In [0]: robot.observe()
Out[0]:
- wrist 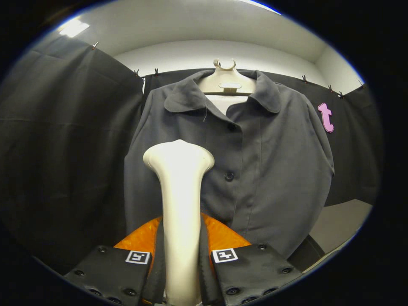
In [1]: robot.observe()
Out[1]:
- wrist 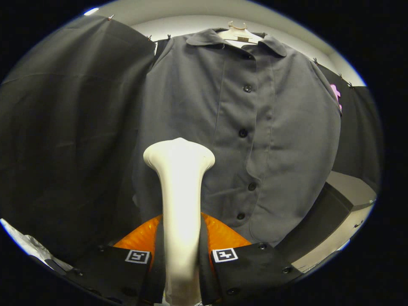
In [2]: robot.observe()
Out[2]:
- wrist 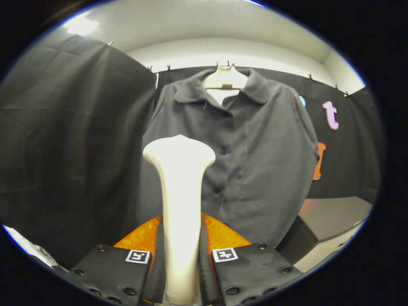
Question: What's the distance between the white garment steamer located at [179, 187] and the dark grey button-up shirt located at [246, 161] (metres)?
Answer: ~0.215 m.

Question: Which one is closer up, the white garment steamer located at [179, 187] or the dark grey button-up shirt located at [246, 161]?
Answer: The white garment steamer.

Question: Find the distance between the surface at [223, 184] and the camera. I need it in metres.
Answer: ~0.298 m.

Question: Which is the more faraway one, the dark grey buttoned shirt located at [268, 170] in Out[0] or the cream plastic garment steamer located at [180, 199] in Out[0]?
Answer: The dark grey buttoned shirt.

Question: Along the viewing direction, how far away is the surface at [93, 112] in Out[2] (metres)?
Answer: ~0.560 m.

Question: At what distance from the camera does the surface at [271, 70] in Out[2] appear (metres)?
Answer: ~0.981 m.

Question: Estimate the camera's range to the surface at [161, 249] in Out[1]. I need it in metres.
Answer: ~0.070 m.

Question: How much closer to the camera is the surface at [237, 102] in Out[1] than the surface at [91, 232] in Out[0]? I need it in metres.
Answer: 0.221 m.

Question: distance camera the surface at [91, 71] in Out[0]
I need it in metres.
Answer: ~0.480 m.

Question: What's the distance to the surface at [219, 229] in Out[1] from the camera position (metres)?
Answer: ~0.103 m.

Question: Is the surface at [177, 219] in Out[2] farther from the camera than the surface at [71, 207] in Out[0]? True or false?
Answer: False.

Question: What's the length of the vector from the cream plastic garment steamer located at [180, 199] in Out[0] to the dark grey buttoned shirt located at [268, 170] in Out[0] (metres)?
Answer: ~0.190 m.

